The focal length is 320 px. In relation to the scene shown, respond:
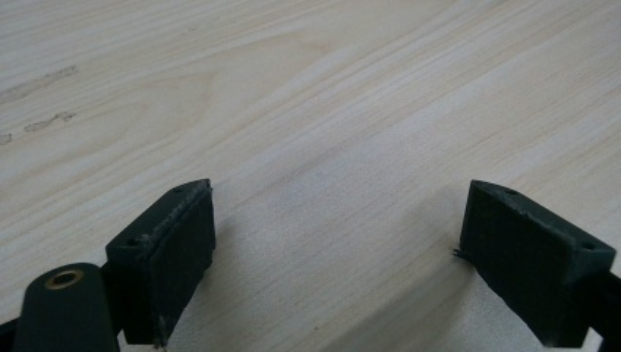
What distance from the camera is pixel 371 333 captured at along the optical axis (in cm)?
12.2

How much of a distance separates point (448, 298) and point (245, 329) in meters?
0.081

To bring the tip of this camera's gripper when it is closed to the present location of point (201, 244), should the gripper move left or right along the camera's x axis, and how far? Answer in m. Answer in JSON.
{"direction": "left", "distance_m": 0.041}

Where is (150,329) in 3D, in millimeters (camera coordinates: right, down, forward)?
(-36, 34, 70)

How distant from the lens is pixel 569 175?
150mm

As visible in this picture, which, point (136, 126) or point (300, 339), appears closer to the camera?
point (300, 339)

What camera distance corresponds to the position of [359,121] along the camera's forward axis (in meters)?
0.163

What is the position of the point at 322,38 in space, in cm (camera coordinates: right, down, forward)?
(0.7, -8.2, 19.0)

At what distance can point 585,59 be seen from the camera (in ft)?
0.602

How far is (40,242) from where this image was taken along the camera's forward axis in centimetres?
13.5

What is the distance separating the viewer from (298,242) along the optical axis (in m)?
0.136

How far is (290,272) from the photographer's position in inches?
5.15

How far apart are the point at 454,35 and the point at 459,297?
15.1 centimetres

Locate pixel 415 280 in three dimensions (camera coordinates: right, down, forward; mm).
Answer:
(43, 43, 129)

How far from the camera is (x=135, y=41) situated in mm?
189

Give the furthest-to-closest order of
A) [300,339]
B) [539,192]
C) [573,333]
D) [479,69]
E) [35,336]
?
1. [479,69]
2. [539,192]
3. [300,339]
4. [573,333]
5. [35,336]

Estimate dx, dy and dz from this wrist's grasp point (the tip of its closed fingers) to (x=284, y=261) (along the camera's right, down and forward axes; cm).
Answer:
(-2.0, 2.8, 1.9)

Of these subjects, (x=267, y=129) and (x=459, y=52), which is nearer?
(x=267, y=129)

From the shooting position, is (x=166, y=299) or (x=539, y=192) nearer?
(x=166, y=299)

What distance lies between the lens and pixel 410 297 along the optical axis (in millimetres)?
127

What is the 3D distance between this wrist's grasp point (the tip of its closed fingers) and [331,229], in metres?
0.029

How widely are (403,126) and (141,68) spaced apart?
149 millimetres

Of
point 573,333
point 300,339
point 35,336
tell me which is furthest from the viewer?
point 300,339

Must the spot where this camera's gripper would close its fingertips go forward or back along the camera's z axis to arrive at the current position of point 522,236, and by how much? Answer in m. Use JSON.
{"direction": "back", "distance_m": 0.033}

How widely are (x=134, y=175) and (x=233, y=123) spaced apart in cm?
5.3

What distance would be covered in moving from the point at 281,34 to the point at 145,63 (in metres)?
0.081

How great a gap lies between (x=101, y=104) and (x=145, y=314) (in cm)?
14.2
